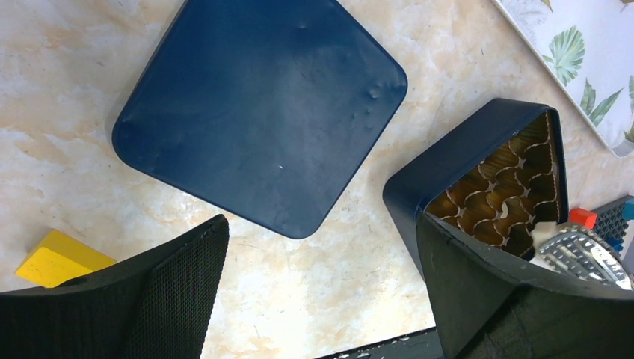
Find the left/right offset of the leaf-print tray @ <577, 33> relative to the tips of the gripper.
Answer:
Something like 11 inches right.
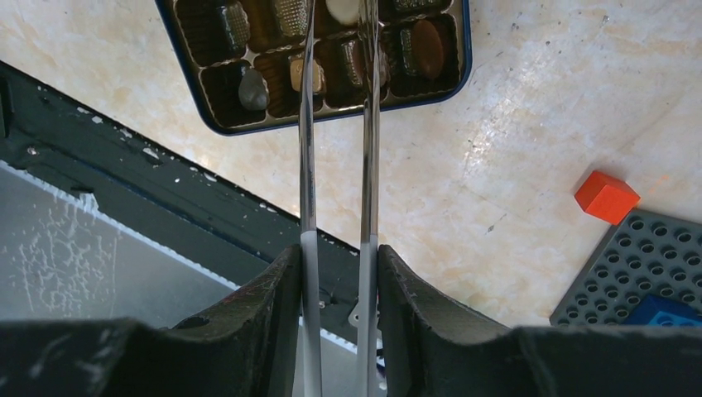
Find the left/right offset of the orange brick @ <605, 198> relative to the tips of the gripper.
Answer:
Something like 7 inches right.
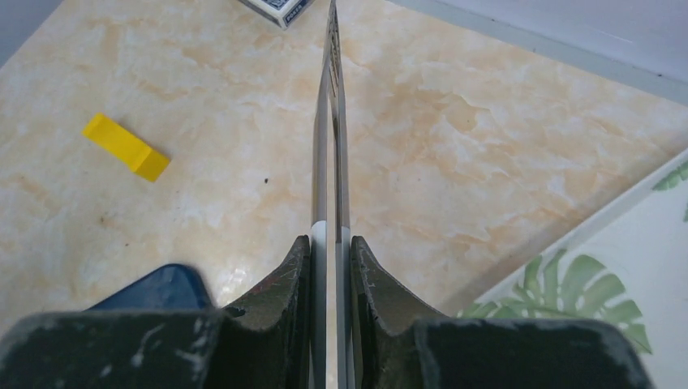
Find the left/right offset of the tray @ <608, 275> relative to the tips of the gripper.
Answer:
Something like 7 inches right.
